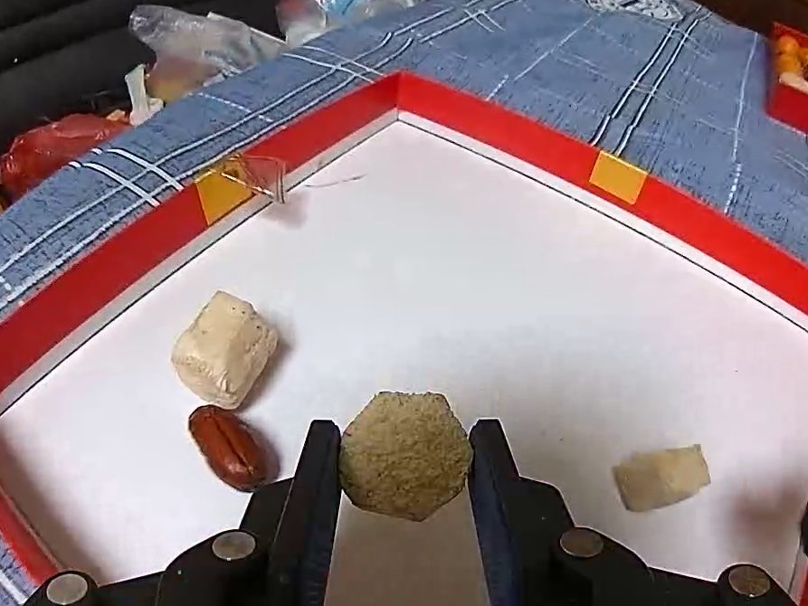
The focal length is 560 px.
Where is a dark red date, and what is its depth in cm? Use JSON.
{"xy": [228, 448], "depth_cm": 14.1}
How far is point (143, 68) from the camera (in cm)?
72.9
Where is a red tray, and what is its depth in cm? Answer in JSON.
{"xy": [697, 217], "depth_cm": 22.3}
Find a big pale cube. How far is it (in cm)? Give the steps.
Location: (223, 350)
Opposite edges: (190, 324), (258, 375)
Apparent size = √((258 − 190)² + (375 − 324)²) = 85 px
True size ≈ 2.5 cm
Distance from the camera = focal length × true size ÷ apparent size = 560 × 2.5 ÷ 85 = 16.5 cm
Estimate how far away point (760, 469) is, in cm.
16.0
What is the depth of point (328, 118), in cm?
24.2
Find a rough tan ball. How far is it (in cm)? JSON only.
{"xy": [407, 468], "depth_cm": 10.7}
